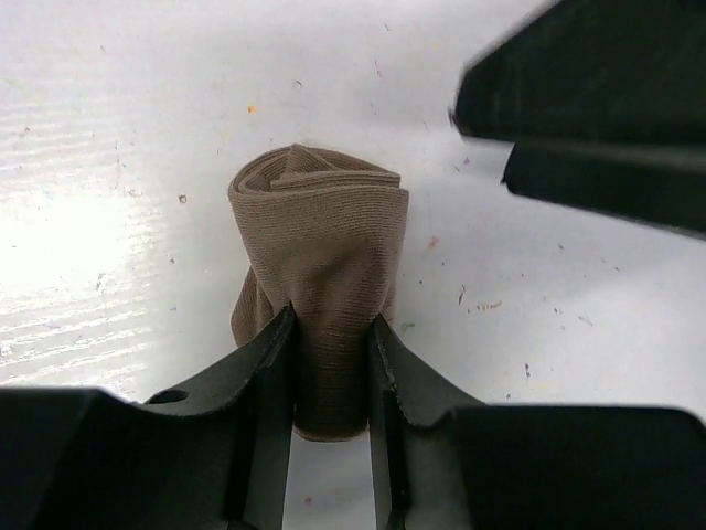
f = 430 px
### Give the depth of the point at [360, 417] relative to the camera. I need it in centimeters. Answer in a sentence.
Its depth is about 13.3 centimeters.

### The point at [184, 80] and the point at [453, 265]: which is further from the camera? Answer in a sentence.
The point at [453, 265] is the farther one.

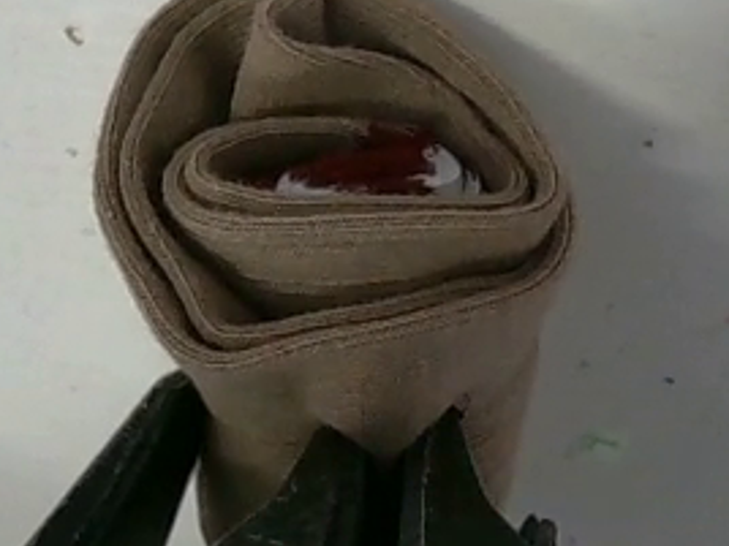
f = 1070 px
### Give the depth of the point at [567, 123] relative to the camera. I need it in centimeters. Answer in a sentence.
Its depth is about 13.7 centimeters.

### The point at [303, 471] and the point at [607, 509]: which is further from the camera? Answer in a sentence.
The point at [607, 509] is the farther one.

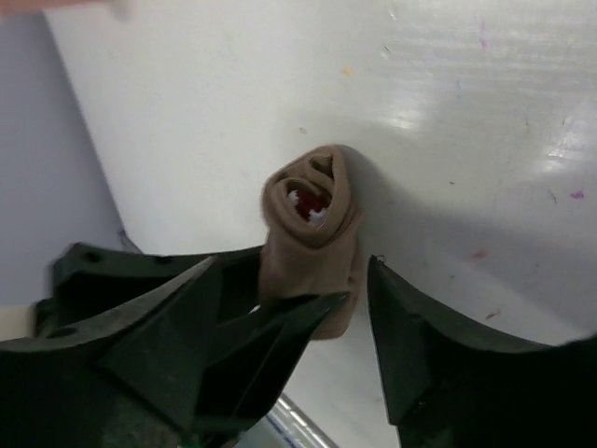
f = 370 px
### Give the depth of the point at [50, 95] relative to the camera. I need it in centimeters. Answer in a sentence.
Its depth is about 55.0 centimeters.

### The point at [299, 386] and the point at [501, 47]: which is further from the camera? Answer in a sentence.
The point at [299, 386] is the farther one.

